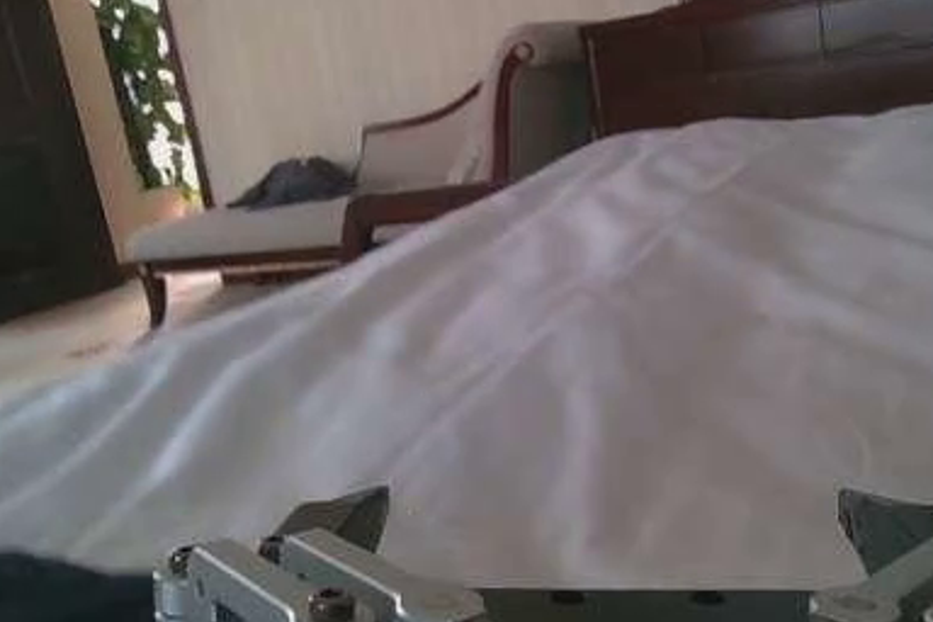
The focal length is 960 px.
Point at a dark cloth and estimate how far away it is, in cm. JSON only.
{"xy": [297, 183], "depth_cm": 378.8}
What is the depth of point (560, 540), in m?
0.309
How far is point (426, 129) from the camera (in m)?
3.835
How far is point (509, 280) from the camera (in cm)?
65.7
